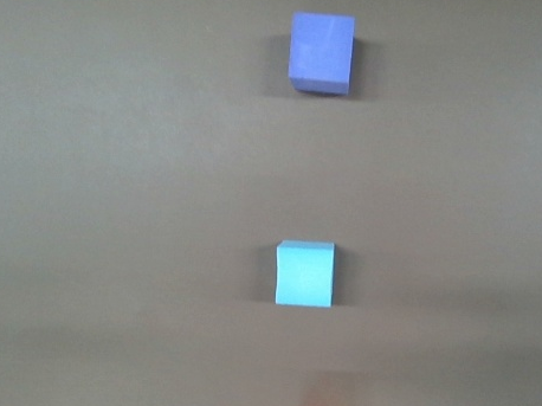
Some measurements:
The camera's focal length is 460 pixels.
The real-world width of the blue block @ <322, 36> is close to 2.3 inches.
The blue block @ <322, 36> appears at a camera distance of 17.3 inches.
